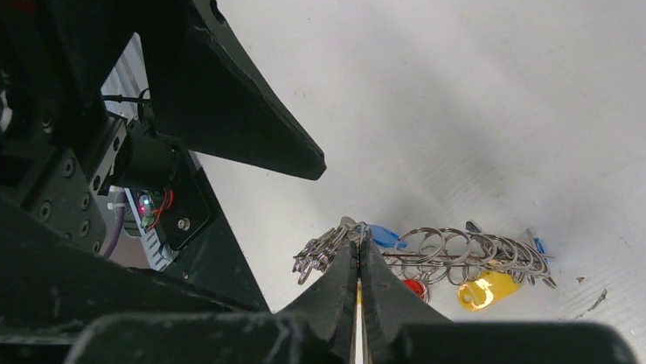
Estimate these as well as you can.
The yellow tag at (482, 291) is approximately 0.8 inches in width.
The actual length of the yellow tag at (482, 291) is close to 1.6 inches.
